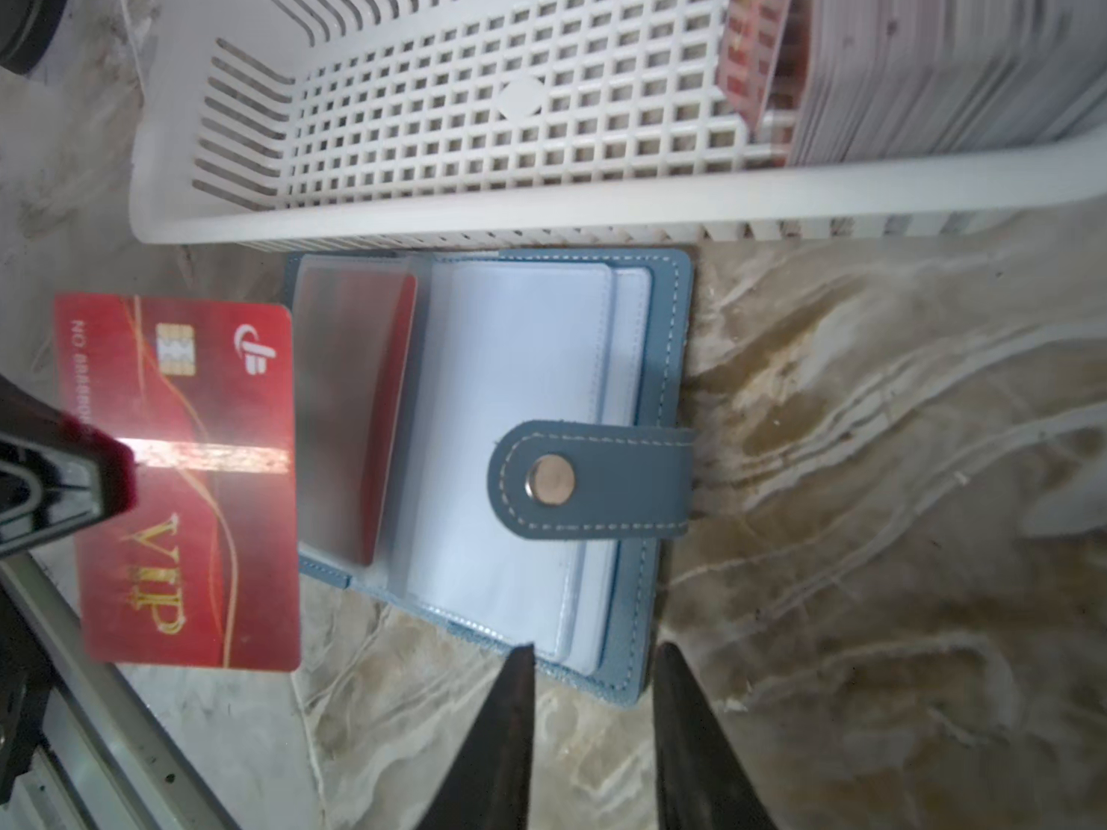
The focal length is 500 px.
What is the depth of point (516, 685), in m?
0.081
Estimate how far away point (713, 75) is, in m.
0.126
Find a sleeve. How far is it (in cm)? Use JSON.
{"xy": [352, 406], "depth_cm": 16.1}
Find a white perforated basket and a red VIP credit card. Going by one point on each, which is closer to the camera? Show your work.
White perforated basket: pixel (586, 208), depth: about 9.3 cm
Red VIP credit card: pixel (187, 485), depth: about 12.3 cm
Depths: 9.3 < 12.3
Closer: white perforated basket
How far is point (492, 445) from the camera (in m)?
0.139
